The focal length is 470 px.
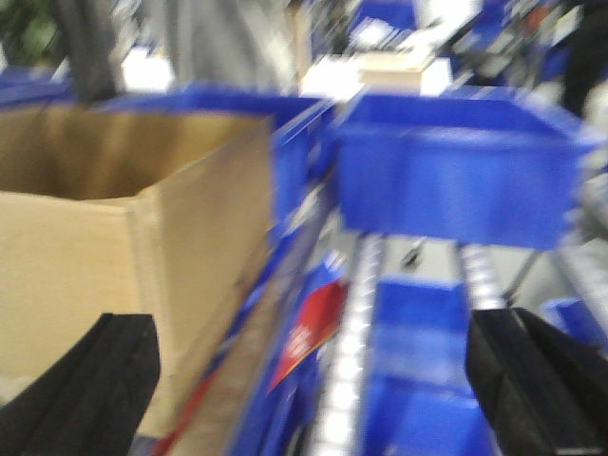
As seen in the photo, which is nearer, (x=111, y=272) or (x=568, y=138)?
(x=111, y=272)

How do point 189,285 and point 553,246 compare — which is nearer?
point 189,285

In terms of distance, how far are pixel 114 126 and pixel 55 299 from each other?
1.176 ft

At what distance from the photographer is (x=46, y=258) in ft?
0.980

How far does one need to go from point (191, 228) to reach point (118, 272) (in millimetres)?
78

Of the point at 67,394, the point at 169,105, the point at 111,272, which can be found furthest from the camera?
the point at 169,105

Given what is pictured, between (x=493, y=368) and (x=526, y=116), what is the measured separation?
83.6 cm

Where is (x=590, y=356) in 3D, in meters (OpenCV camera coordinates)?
(0.055, 0.028, 0.091)

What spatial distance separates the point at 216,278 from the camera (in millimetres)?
426

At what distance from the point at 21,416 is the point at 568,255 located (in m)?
0.755

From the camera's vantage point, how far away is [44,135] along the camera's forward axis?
0.615 metres

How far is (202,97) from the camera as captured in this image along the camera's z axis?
91.6 cm

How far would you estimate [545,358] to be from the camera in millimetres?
97

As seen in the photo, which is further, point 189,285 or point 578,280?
point 578,280

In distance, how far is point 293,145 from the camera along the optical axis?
674 mm

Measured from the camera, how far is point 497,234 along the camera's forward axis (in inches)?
27.41

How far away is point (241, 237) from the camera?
50.1 cm

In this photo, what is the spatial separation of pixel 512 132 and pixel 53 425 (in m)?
0.940

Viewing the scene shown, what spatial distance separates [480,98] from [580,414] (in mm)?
938

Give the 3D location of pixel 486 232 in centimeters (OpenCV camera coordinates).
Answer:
(27.0, 2.8, 69.8)

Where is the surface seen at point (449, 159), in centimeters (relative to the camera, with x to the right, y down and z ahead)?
(20.3, -7.6, 65.7)

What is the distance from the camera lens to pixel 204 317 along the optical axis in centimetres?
40.5

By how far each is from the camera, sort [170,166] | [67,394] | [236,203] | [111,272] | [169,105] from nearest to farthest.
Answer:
[67,394] < [111,272] < [236,203] < [170,166] < [169,105]
